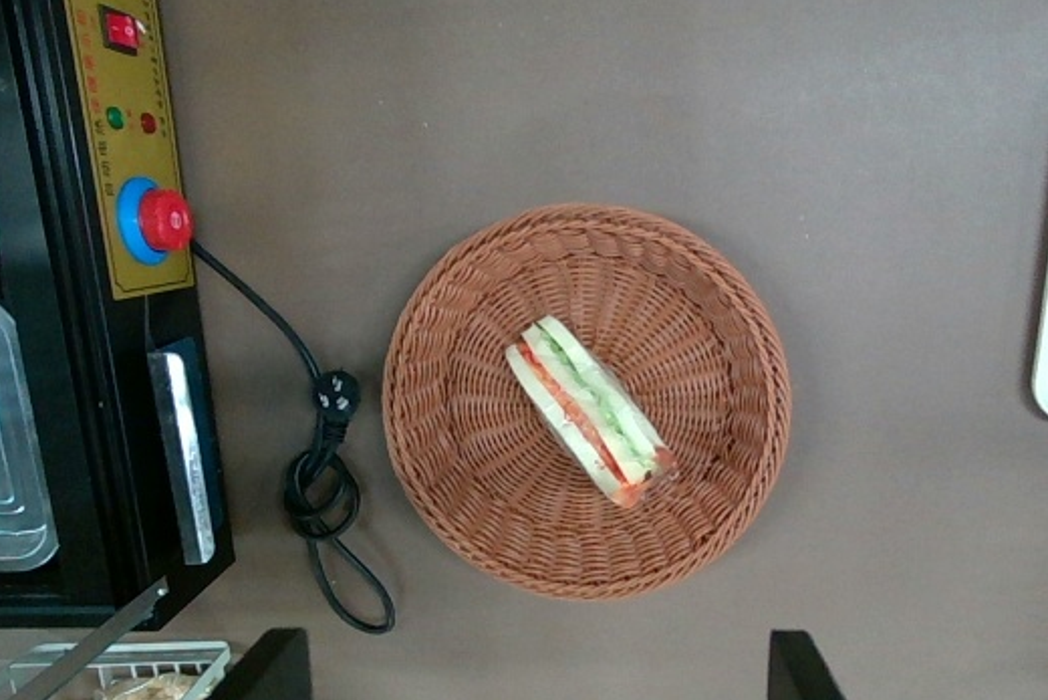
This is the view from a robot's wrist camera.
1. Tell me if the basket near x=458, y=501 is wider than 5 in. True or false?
true
